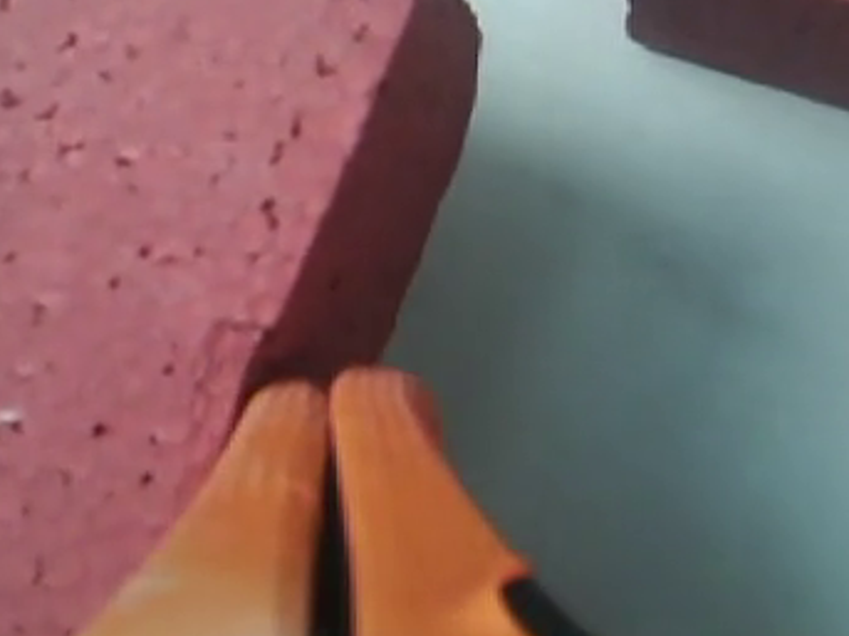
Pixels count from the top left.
the brick near 1,129 along-axis offset from the jaw tips: 1.9 cm
Up or down in image to aim the fingers at the brick near 1,129: Up
